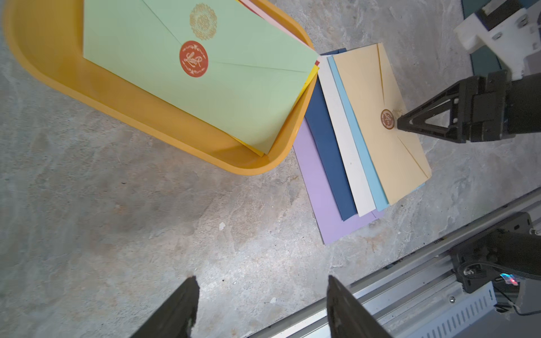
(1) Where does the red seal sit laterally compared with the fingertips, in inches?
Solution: 2.8 in to the left
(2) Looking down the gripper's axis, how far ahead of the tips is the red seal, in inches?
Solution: 6.3 in
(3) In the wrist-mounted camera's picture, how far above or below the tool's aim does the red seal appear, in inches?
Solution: 4.0 in up
